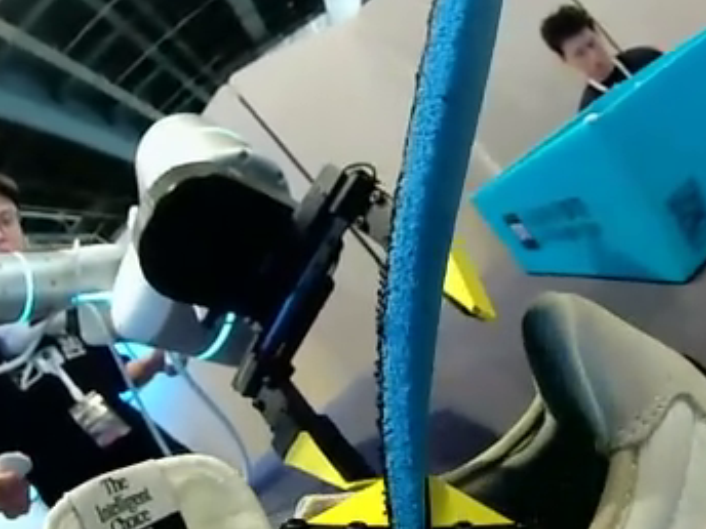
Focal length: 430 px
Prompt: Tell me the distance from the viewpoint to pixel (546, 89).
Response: Close to 1592 millimetres.

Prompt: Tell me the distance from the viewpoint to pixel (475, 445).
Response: Close to 300 millimetres.

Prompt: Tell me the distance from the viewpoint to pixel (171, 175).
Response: Close to 202 millimetres.

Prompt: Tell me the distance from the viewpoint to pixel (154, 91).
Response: Close to 5322 millimetres.

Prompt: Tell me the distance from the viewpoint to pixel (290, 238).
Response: Close to 233 millimetres.

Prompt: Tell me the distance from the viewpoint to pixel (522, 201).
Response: Close to 446 millimetres.

